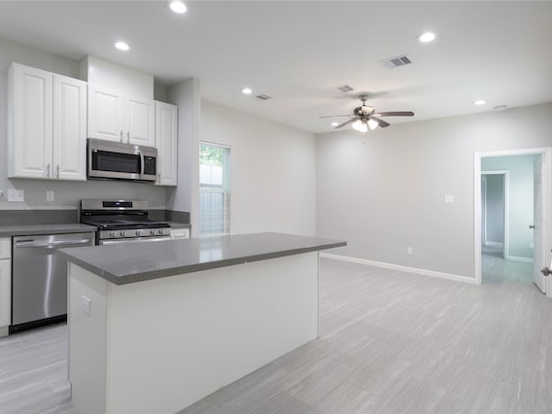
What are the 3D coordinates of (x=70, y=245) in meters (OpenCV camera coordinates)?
(-2.02, 0.38, 3.03)

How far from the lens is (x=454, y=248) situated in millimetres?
5332

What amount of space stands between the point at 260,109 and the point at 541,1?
364 cm

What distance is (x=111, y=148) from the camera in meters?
3.47

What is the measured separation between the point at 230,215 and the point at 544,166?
184 inches

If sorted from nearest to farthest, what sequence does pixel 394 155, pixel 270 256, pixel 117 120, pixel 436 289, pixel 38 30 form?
1. pixel 270 256
2. pixel 38 30
3. pixel 117 120
4. pixel 436 289
5. pixel 394 155

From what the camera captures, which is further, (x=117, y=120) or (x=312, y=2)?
(x=117, y=120)

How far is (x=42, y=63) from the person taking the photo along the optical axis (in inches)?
127

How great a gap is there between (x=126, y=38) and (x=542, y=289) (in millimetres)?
6105

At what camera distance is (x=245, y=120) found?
18.0 ft

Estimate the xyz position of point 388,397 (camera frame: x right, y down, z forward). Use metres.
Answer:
(0.73, 1.24, 2.06)

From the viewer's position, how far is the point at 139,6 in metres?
2.48

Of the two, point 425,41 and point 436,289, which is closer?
point 425,41

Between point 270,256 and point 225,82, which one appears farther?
point 225,82

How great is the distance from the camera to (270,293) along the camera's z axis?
2408mm

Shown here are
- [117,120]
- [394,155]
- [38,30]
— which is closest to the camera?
[38,30]

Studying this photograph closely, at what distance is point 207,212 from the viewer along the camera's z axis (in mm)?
5020

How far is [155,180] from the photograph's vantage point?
153 inches

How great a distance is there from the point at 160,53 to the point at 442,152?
465cm

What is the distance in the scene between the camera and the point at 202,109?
190 inches

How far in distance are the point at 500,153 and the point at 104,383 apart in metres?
5.75

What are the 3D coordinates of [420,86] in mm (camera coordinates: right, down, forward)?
(1851, -1544, 4088)

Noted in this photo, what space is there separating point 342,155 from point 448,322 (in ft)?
13.3
